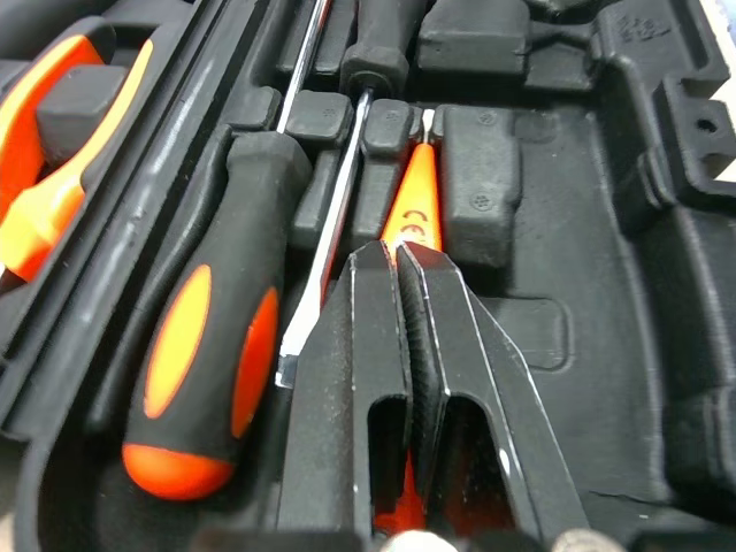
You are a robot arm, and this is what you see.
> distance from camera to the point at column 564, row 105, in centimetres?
About 14.5 cm from the camera.
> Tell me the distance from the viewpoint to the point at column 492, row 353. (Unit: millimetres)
Approximately 64 mm.
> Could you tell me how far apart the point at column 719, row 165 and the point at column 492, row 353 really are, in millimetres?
roughly 84 mm
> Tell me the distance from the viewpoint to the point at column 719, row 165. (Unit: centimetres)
It's about 10.4 cm away.
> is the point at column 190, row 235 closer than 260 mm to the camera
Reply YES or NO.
YES
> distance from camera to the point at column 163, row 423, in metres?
About 0.079 m from the camera.
